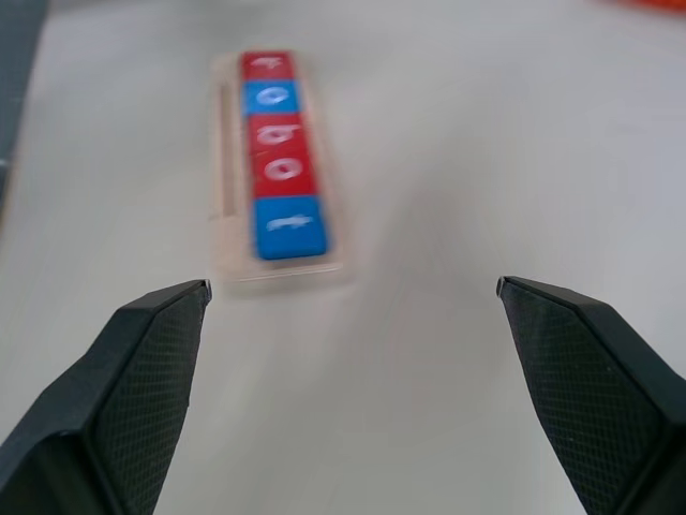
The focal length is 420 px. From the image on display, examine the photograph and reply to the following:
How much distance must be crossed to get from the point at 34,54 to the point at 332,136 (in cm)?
21.6

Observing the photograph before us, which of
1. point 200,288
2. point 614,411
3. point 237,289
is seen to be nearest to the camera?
point 614,411

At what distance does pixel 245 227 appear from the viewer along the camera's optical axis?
0.199m

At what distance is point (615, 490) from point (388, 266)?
0.134 m

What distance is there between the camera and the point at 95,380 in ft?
0.198

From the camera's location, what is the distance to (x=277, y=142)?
0.225 m

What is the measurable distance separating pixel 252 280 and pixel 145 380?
0.118 m

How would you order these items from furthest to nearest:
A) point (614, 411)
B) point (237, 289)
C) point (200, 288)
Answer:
point (237, 289)
point (200, 288)
point (614, 411)

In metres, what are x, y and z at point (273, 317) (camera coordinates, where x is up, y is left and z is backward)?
(-0.025, 0.026, -0.176)

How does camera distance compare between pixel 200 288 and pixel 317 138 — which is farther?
pixel 317 138

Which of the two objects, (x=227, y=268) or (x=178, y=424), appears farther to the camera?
(x=227, y=268)

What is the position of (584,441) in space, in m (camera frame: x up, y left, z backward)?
(-0.031, -0.042, -0.070)

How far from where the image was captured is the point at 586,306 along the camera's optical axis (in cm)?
7.5

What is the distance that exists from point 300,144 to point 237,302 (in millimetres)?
94

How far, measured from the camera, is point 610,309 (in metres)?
0.074

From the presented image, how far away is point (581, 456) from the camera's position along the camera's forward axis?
0.233ft

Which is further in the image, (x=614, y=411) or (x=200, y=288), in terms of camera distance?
(x=200, y=288)

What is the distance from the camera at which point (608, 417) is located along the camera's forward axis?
65 mm

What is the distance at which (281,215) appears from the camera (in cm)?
19.9

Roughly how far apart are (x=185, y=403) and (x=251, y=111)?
192 millimetres

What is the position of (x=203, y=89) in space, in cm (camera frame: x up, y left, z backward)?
(10.3, 8.2, -25.8)

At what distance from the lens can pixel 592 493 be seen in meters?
0.068

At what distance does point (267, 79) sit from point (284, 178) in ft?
0.273
